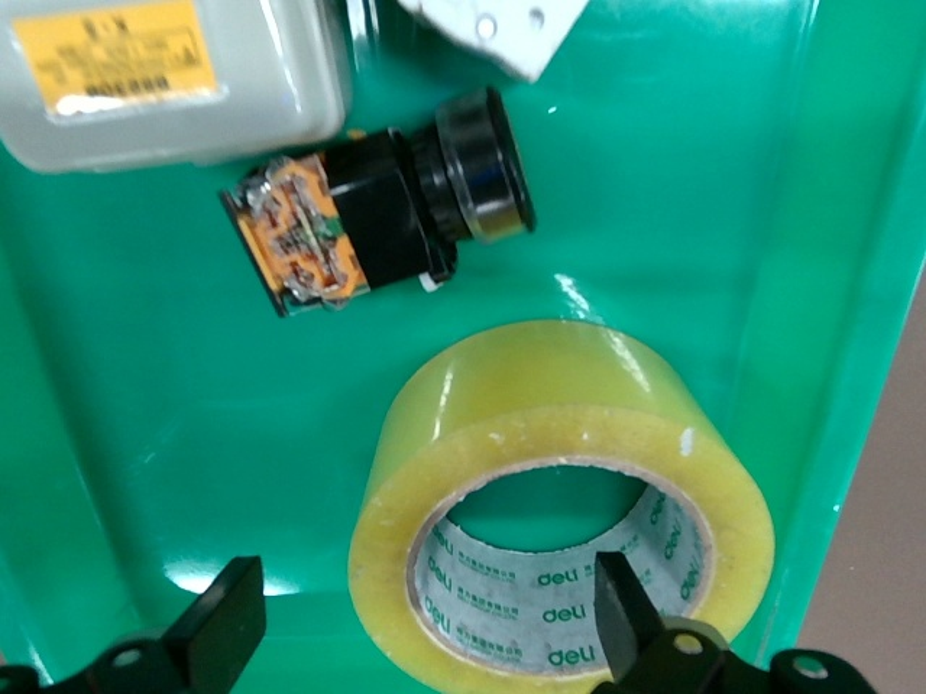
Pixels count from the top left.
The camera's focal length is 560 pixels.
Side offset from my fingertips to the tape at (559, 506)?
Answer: Right 4.2 cm
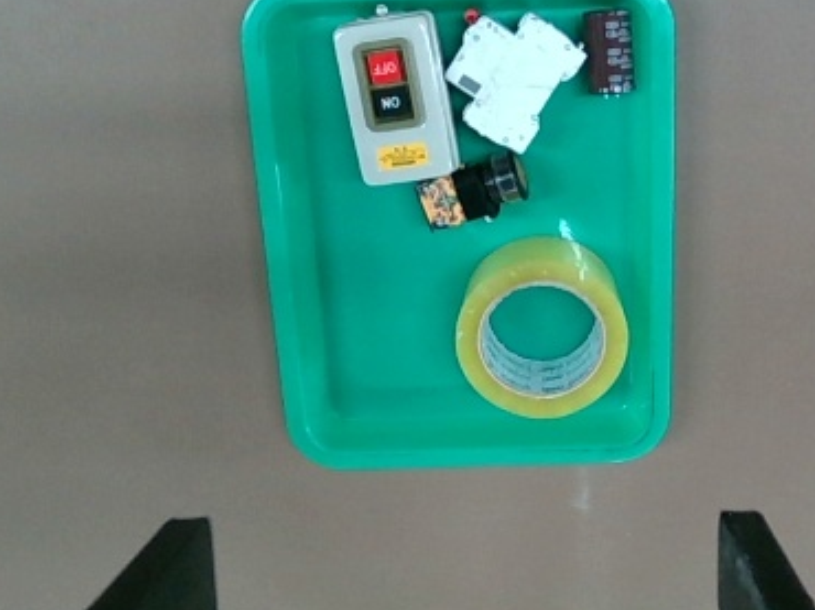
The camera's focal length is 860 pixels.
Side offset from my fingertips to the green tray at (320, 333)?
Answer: Left 13.2 cm
